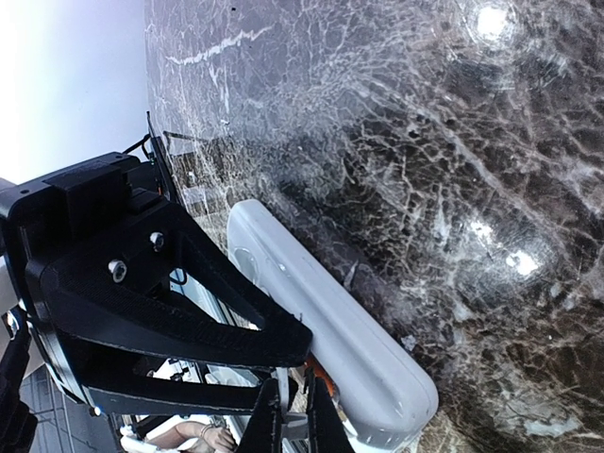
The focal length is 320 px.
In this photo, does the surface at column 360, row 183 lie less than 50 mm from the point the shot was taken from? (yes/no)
No
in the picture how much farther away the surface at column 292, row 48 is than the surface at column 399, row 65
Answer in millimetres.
36
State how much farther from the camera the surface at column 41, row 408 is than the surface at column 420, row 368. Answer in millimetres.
2423
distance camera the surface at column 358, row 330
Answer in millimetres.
90
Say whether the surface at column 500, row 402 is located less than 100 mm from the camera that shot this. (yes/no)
Yes
